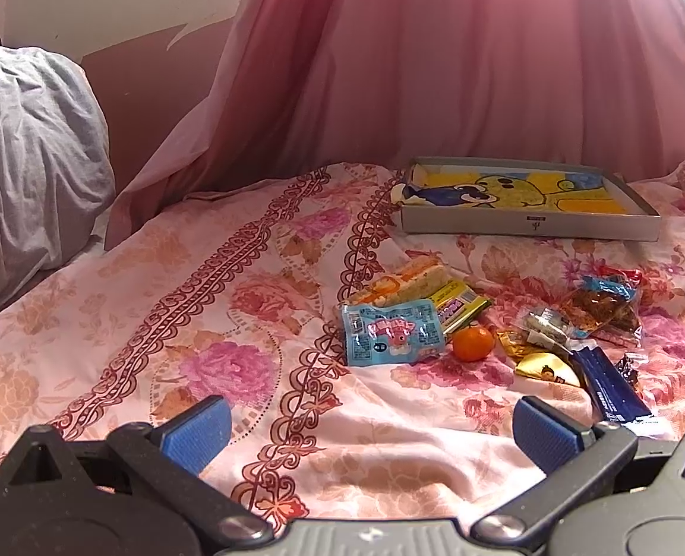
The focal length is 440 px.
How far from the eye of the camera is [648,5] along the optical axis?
0.522 m

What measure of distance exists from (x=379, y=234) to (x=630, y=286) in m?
0.316

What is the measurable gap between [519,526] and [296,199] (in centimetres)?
70.4

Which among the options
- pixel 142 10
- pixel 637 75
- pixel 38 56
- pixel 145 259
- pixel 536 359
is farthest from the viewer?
pixel 142 10

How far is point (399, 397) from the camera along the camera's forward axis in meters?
0.335

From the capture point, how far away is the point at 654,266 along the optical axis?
1.551ft

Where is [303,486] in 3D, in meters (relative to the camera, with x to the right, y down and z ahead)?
(-0.026, 0.130, 0.254)

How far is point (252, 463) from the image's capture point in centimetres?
26.9

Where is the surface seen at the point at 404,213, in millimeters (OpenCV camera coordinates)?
(76, -80, 538)

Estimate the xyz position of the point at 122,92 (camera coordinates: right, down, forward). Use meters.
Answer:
(-0.593, -0.495, 0.995)

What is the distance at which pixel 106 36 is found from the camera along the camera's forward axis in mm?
948

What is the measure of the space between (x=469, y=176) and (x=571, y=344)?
0.411m

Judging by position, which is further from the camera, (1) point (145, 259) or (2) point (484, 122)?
(2) point (484, 122)

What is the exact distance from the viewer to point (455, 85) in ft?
2.675

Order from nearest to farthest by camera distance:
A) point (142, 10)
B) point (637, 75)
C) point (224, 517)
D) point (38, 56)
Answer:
point (224, 517) → point (38, 56) → point (637, 75) → point (142, 10)

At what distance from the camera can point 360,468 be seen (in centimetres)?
26.0

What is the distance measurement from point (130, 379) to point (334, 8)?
68.9cm

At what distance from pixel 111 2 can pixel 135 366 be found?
1.094 meters

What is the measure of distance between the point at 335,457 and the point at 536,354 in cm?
20.8

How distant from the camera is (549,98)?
76.1cm

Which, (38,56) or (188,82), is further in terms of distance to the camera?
(188,82)

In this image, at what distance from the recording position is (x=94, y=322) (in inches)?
16.76

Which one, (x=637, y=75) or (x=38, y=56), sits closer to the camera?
(x=38, y=56)
